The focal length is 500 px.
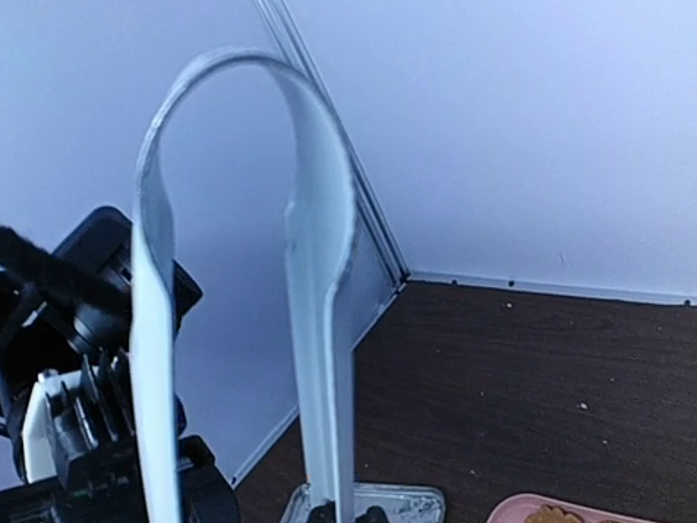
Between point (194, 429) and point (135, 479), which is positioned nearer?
point (135, 479)

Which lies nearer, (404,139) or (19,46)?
(19,46)

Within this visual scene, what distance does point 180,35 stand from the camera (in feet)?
1.86

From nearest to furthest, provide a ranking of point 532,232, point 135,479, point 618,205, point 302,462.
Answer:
point 135,479, point 618,205, point 302,462, point 532,232

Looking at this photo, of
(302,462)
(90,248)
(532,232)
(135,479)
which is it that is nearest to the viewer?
(135,479)

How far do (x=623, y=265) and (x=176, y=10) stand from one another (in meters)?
0.67

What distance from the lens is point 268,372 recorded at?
2.308 ft

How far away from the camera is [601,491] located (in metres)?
0.40

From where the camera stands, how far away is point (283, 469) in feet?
1.96

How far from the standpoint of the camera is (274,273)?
709 mm

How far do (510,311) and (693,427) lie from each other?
12.24 inches

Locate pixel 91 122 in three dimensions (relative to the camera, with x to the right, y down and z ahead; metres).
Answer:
(-0.291, -0.158, 0.497)

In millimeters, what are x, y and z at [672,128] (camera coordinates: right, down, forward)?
(351, -143, 446)

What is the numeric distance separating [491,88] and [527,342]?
1.051ft

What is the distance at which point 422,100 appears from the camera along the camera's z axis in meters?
0.64

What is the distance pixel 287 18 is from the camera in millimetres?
666

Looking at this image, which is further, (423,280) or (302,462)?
(423,280)

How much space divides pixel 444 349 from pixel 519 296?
0.14m

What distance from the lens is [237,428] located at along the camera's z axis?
662 millimetres

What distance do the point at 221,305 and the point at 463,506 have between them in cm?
39.2

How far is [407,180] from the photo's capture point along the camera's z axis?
2.453 feet

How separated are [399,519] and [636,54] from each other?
1.779 feet

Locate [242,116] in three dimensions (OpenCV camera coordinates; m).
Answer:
(-0.145, -0.198, 0.650)
